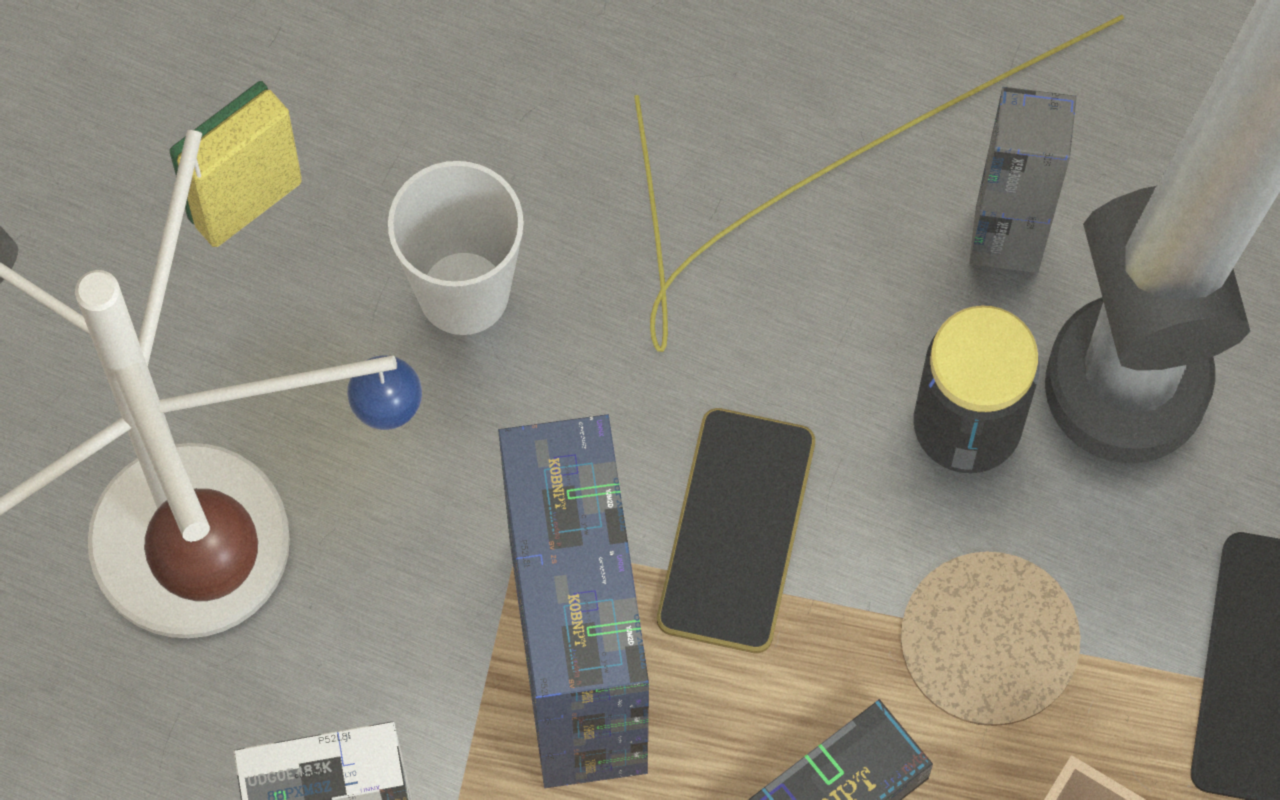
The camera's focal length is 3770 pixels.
From the camera's point of view, is the surface at <247, 613> more than 20 feet away? True or false?

False.

From the camera's point of view, is the box at <576, 600> more than 4 feet away? True or false?

True.

From the camera's point of view, is the coaster at <990, 638> more than 10 feet away? True or false?

False.

From the camera's point of view, is the phone at <736, 530> more than 4.6 feet away? True or false?

True.

From the camera's point of view, is the surface at <685, 501> more than 5 feet away? True or false?

True.

